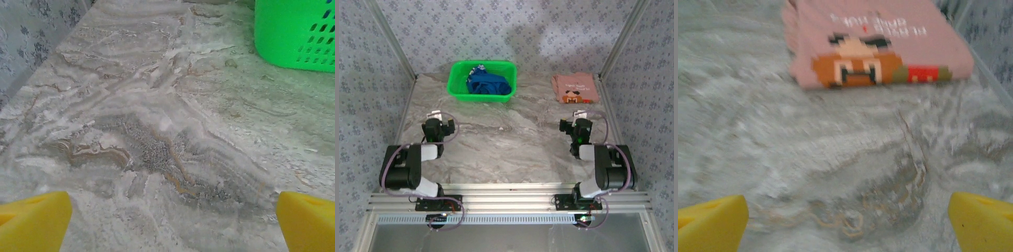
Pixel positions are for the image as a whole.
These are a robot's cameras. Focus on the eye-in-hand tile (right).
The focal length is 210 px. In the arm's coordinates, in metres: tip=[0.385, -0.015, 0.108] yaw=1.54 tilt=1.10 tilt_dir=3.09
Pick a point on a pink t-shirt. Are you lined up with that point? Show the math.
Pink t-shirt: at (887, 36)
Spot straight below the gripper: (844, 237)
Offset right in the image ≈ 0.057 m
Offset up in the image ≈ 0.233 m
Image right, in the arm's axes = (cos(yaw), sin(yaw)) = (cos(1.54), sin(1.54)) = (0.031, 1.000)
Image up, in the arm's axes = (-sin(yaw), cos(yaw)) = (-1.000, 0.031)
Move = offset right · image right + offset up · image up = 0.057 · (0.031, 1.000) + 0.233 · (-1.000, 0.031) = (-0.231, 0.064) m
New position = tip + move = (0.385, -0.015) + (-0.231, 0.064) = (0.154, 0.049) m
Distance to move = √((-0.231)² + 0.064²) = 0.240 m
Lined up (within 0.02 m)? 0.240 ≥ 0.02, so no
